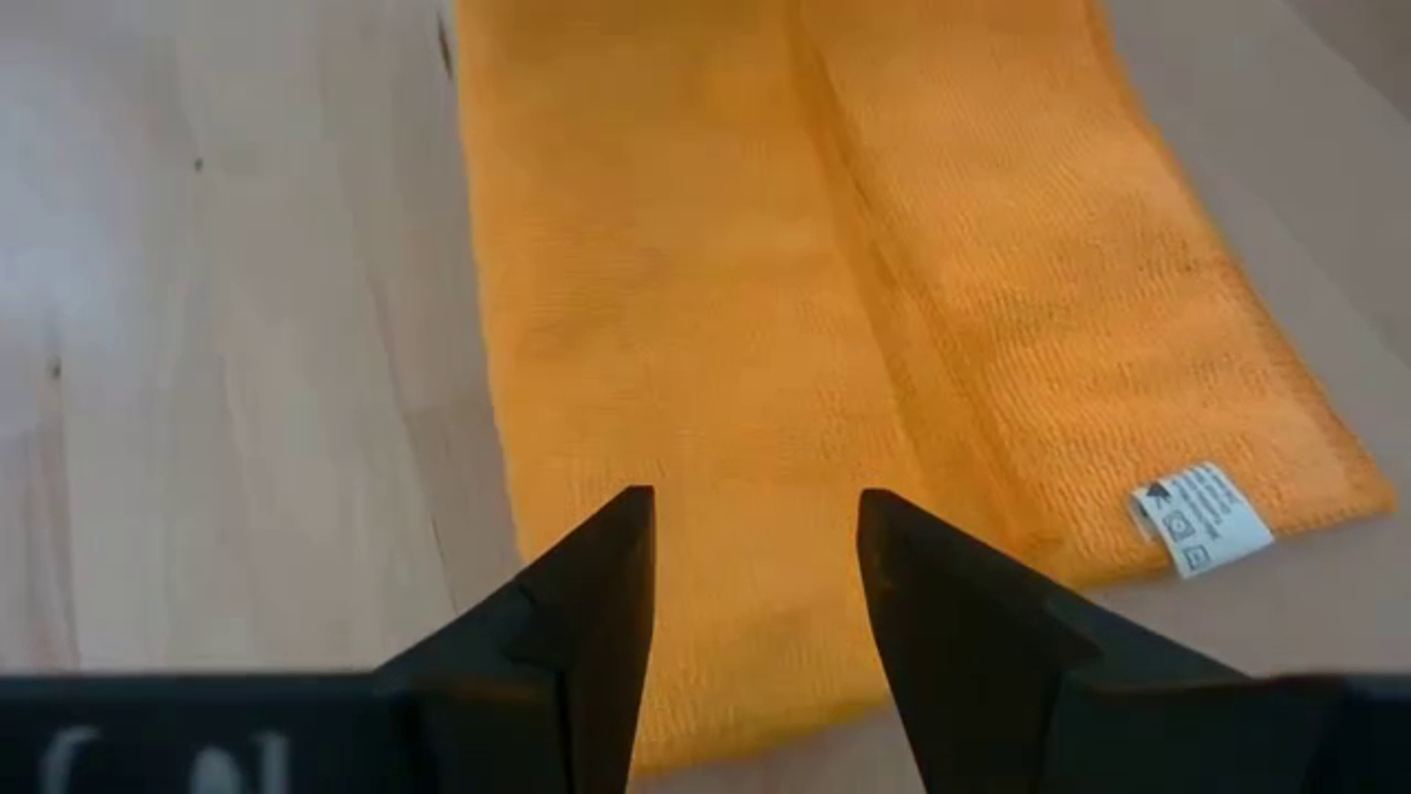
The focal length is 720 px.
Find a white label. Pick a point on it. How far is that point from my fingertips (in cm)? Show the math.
Where the fingertips would meet: pixel (775, 521), depth ≈ 10.9 cm
White label: pixel (1202, 512), depth ≈ 16.3 cm
Ahead = object depth - fingertip depth = 16.3 - 10.9 = 5.4 cm
Right of the fingertips ≈ 10.4 cm
Down from the fingertips ≈ 0.8 cm
Total distance = √(ahead² + right² + down²) = √(5.4² + 10.4² + 0.8²) = 11.7 cm
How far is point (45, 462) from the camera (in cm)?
21.1
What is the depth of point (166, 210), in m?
0.240
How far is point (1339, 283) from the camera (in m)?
0.188
